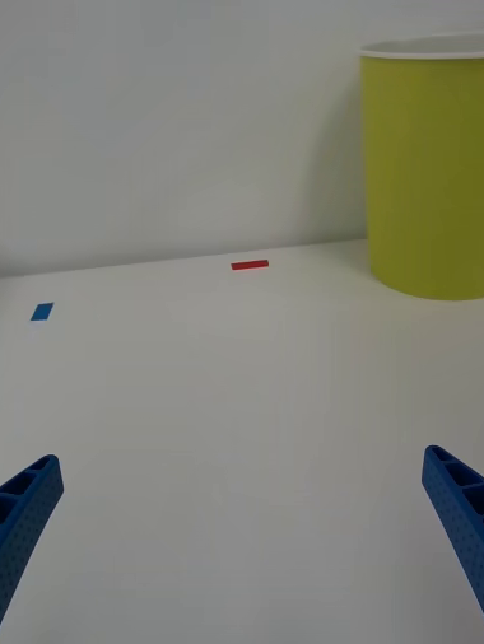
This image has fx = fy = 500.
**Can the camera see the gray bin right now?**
no

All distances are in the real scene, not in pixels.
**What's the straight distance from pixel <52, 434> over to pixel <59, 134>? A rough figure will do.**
0.36 m

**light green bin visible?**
yes

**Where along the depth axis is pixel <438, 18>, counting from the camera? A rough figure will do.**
0.54 m

